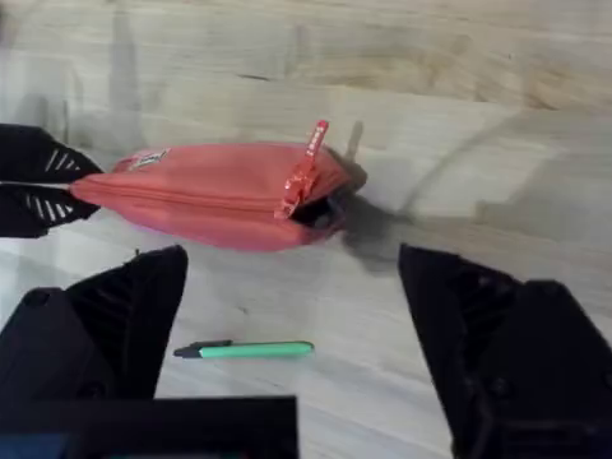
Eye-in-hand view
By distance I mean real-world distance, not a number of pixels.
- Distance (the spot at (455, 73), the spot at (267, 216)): 17.6 centimetres
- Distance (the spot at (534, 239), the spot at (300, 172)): 17.8 centimetres
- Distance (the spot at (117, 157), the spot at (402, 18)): 29.7 centimetres
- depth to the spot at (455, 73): 34.9 centimetres
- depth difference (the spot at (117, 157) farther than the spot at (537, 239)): 11.8 centimetres
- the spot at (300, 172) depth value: 32.6 centimetres
